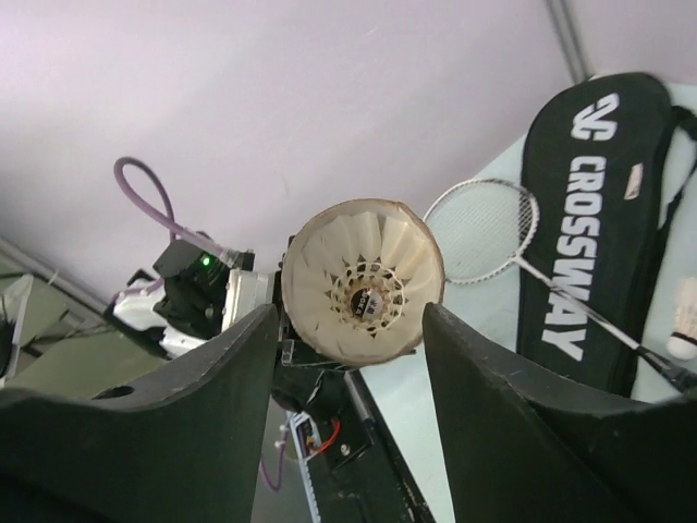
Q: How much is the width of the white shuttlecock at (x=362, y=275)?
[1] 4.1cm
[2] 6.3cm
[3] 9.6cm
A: 2
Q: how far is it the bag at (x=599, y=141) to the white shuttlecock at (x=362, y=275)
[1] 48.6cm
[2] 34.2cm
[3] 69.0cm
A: 3
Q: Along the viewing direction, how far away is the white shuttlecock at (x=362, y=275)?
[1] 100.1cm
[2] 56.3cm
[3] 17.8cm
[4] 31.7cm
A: 3
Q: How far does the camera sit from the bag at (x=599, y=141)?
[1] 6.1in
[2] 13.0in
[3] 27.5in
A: 3
